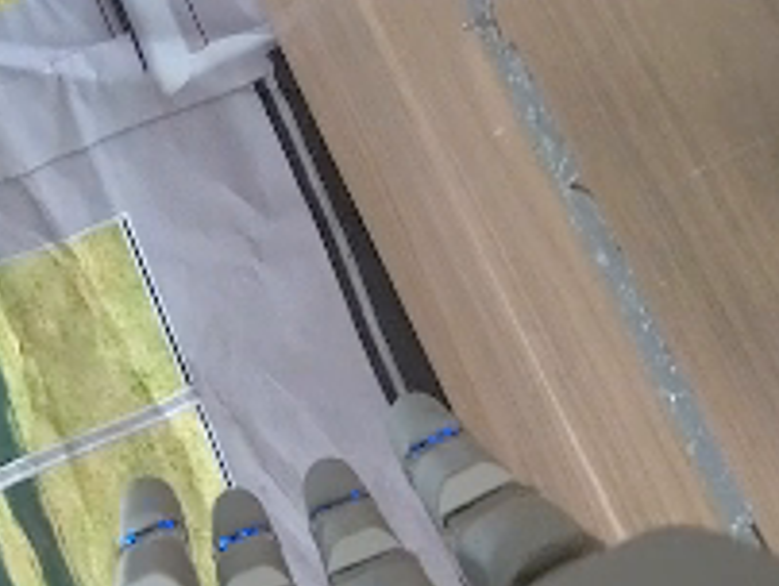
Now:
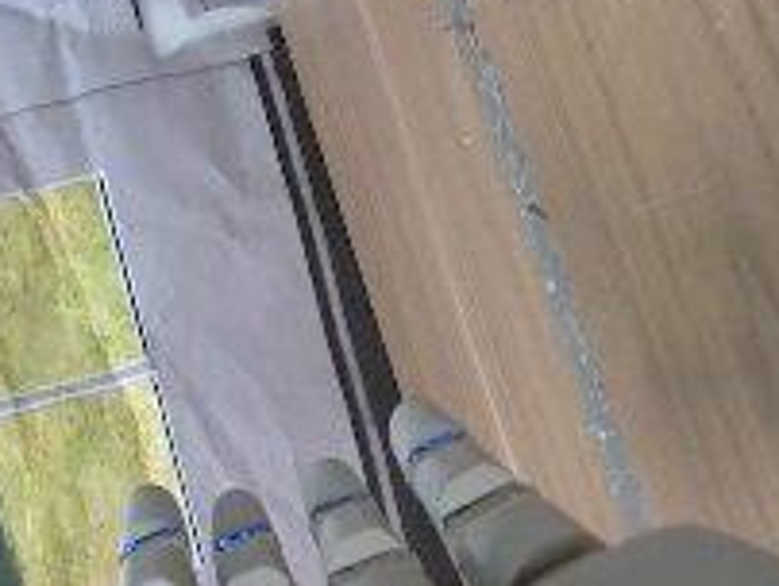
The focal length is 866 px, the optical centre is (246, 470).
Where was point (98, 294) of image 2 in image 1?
[135, 333]
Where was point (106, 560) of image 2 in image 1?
out of view
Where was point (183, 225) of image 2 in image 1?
[209, 253]
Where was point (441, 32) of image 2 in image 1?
[461, 31]
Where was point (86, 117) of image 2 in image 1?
[104, 163]
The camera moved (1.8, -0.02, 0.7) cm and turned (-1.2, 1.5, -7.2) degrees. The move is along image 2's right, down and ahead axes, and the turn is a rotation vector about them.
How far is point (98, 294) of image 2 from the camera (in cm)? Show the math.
Same point in image 1: (135, 333)
Lens distortion: small, but non-square pixels can throw off triangulation
Depth by eye ≈ 51.7 cm
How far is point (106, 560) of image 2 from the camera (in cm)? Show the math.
Same point in image 1: out of view, so can't triangulate
Depth by eye ≈ 49.7 cm
